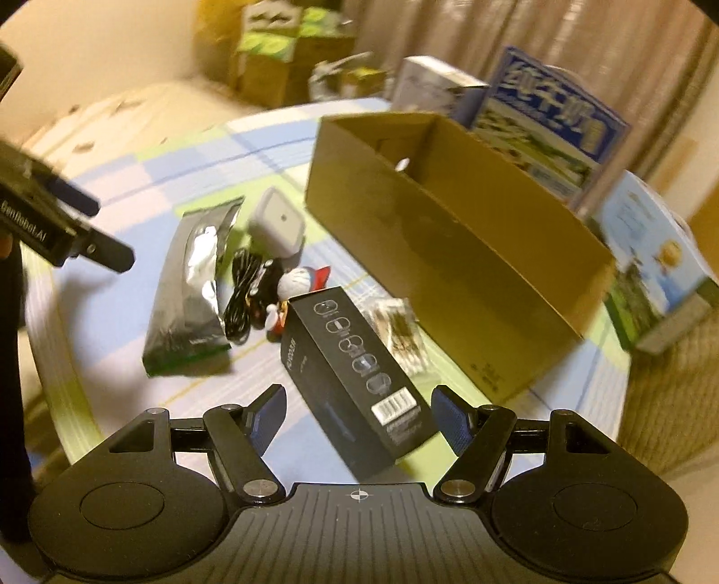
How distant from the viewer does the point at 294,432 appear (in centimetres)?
24.4

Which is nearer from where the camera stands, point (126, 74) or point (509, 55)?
point (509, 55)

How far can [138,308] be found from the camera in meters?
0.263

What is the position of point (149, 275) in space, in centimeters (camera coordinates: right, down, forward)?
(-21.0, -3.6, 28.7)

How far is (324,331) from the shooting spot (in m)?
0.214

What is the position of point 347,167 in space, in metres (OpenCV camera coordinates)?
(-0.013, -0.144, 0.317)

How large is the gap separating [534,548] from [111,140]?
1379 millimetres

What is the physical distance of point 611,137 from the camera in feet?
1.156

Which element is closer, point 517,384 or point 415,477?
point 415,477

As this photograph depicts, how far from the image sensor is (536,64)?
0.332m

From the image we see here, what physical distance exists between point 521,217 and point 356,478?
378mm

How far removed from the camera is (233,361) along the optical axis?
10.41 inches

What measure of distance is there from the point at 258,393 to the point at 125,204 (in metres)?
0.301

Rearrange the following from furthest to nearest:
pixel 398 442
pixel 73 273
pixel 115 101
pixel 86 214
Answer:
pixel 115 101, pixel 73 273, pixel 86 214, pixel 398 442

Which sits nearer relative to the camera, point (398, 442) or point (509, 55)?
point (398, 442)

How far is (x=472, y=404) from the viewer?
30.2cm

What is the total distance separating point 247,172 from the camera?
0.428 meters

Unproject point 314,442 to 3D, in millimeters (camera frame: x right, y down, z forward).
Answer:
(-35, 101, 243)

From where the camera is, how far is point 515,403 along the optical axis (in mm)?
316

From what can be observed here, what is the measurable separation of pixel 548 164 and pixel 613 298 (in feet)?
0.841

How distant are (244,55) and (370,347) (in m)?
1.497

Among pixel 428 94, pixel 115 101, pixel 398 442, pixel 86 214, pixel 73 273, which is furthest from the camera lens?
pixel 115 101

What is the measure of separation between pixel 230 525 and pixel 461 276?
0.258 meters
